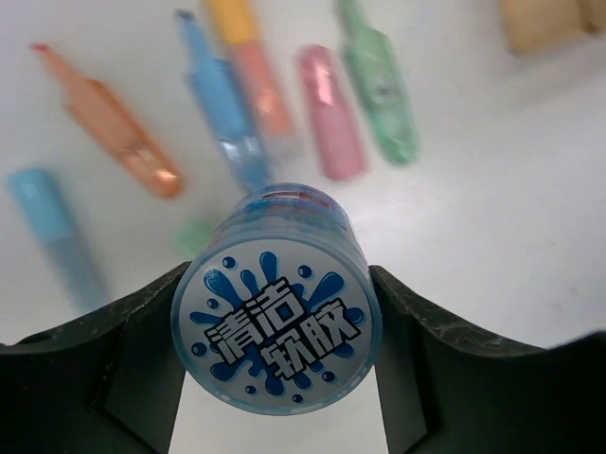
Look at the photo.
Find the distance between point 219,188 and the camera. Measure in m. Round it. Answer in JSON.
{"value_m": 0.25}
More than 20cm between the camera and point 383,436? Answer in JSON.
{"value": false}
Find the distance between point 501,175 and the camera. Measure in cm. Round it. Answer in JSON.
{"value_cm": 26}
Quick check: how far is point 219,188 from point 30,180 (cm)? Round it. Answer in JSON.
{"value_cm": 11}
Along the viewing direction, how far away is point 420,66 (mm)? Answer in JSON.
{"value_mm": 241}
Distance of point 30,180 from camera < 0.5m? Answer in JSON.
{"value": true}
